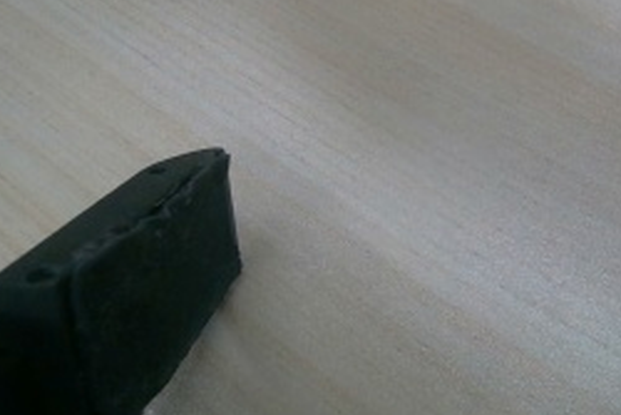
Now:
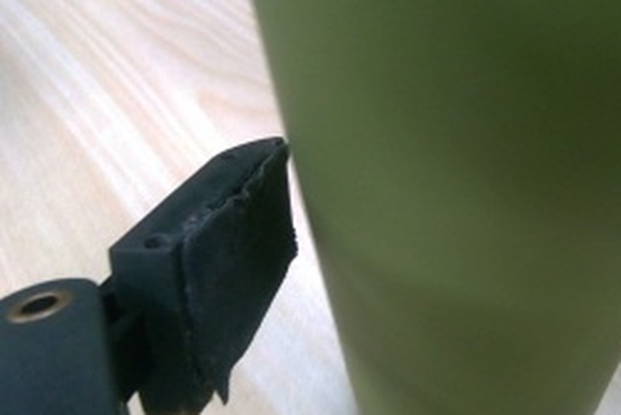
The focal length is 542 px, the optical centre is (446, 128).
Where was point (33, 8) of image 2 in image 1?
out of view
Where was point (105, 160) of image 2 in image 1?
out of view
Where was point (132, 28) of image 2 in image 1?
out of view
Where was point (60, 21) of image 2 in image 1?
out of view
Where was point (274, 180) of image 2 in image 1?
on the gripper
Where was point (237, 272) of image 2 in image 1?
on the gripper
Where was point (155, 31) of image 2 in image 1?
out of view
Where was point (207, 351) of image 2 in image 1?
on the gripper
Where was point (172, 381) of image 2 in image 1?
on the gripper
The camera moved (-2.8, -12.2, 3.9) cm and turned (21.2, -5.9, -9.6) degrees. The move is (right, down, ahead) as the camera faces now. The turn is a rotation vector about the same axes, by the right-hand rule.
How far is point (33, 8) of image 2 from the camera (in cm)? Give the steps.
Same point in image 1: out of view, so can't triangulate
Estimated depth ≈ 31.4 cm
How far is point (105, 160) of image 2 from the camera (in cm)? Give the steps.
Same point in image 1: out of view, so can't triangulate
Estimated depth ≈ 22.4 cm
